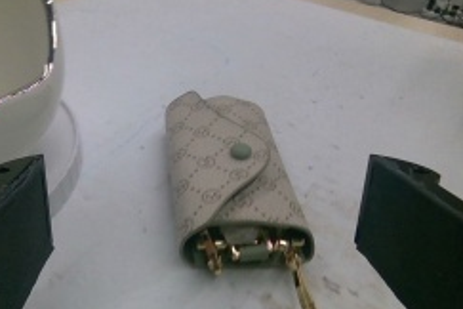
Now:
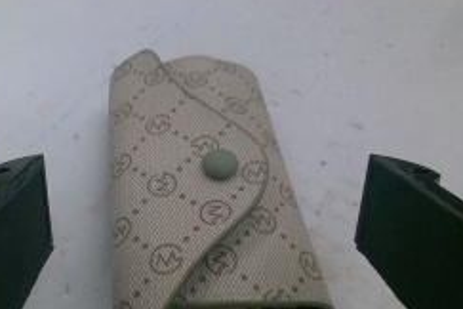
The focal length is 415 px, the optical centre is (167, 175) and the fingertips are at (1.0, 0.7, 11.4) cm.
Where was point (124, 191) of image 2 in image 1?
[183, 167]
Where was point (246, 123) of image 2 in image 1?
[257, 132]
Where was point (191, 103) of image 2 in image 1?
[222, 120]
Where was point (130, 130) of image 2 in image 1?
[184, 136]
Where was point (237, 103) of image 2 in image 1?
[250, 123]
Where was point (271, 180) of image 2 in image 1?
[272, 163]
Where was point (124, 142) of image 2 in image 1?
[180, 142]
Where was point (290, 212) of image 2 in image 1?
[284, 182]
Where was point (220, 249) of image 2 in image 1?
[242, 194]
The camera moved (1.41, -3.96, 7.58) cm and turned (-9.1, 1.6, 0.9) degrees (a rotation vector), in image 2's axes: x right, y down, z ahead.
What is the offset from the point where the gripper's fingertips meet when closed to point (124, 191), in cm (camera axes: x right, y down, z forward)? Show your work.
In image 1: (183, 167)
Lens distortion: small
With the camera's turn undone = (183, 167) rotated by (9.1, -1.6, -0.9) degrees = (171, 100)
Shift in y = 100 − 191 = -91 px
Pixels from centre = 100 − 175 = -75 px
Depth = (focal length × move down − pixels from centre × move ahead) / shift = (415 × (-3.96) − (-75) × 7.58) / (-91) = (-1643.4 − (-568.5)) / (-91) = -1074.9 / (-91) = 11.8 cm
Right of the camera = (x − centre x) × depth / focal length = (124 − 167) × 11.8 / 415 = -1.2 cm
Down from the camera = (y − centre y) × depth / focal length = (191 − 175) × 11.8 / 415 = 0.5 cm
Offset = (right, down, depth) − fingertips = (-1.2, 0.5, 11.8) − (1.0, 0.7, 11.4) = (-2.2, -0.2, 0.4) cm
Between the fingers? maybe
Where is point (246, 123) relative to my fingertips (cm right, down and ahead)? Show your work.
In image 1: (257, 132)
Lens distortion: small
With the camera's turn undone = (257, 132) rotated by (9.1, -1.6, -0.9) degrees = (246, 63)
Shift in y = 63 − 123 = -60 px
Pixels from centre = 63 − 175 = -112 px
Depth = (focal length × move down − pixels from centre × move ahead) / shift = (415 × (-3.96) − (-112) × 7.58) / (-60) = (-1643.4 − (-848.96)) / (-60) = -794.44 / (-60) = 13.2 cm
Right of the camera = (x − centre x) × depth / focal length = (246 − 167) × 13.2 / 415 = 2.5 cm
Down from the camera = (y − centre y) × depth / focal length = (123 − 175) × 13.2 / 415 = -1.7 cm
Offset = (right, down, depth) − fingertips = (2.5, -1.7, 13.2) − (1.0, 0.7, 11.4) = (1.5, -2.4, 1.8) cm
Between the fingers? no
